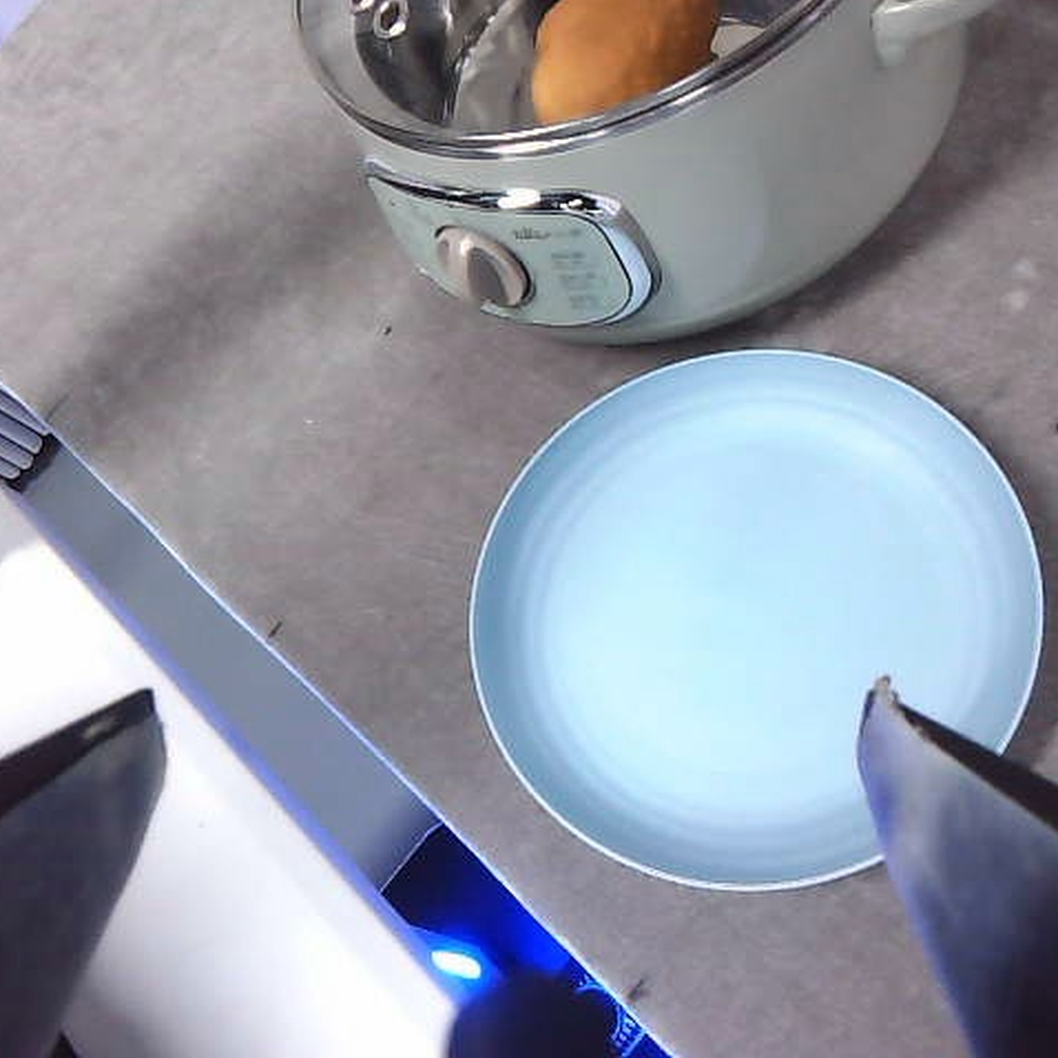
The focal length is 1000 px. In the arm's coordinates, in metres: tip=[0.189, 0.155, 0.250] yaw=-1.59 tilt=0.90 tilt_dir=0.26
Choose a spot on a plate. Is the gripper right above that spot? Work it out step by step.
Plate: pixel (753, 616)
Going straight down, the gripper lands at: (742, 918)
Offset right in the image ≈ 0.015 m
Offset up in the image ≈ 0.103 m
Image right, in the arm's axes = (cos(yaw), sin(yaw)) = (cos(-1.59), sin(-1.59)) = (-0.019, -1.000)
Image up, in the arm's axes = (-sin(yaw), cos(yaw)) = (1.000, -0.019)
Move = offset right * image right + offset up * image up = 0.015 * (-0.019, -1.000) + 0.103 * (1.000, -0.019) = (0.103, -0.017) m
Goal = tip + move = (0.189, 0.155) + (0.103, -0.017) = (0.292, 0.138) m
Distance to move = sqrt(0.103^2 + (-0.017)^2) = 0.104 m
Lined up (within 0.02 m)? 0.104 >= 0.02, so no
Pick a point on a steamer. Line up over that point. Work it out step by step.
Steamer: pixel (676, 195)
Going straight down, the gripper lands at: (742, 918)
Offset right in the image ≈ 0.012 m, after correcting for the viewing angle (in raw pixels, the point is left of the landing spot)
Offset up in the image ≈ 0.218 m
Image right, in the arm's axes = (cos(yaw), sin(yaw)) = (cos(-1.59), sin(-1.59)) = (-0.019, -1.000)
Image up, in the arm's axes = (-sin(yaw), cos(yaw)) = (1.000, -0.019)
Move = offset right * image right + offset up * image up = 0.012 * (-0.019, -1.000) + 0.218 * (1.000, -0.019) = (0.218, -0.016) m
Goal = tip + move = (0.189, 0.155) + (0.218, -0.016) = (0.407, 0.139) m
Distance to move = sqrt(0.218^2 + (-0.016)^2) = 0.219 m
Lined up already (within 0.02 m)? 0.219 >= 0.02, so no
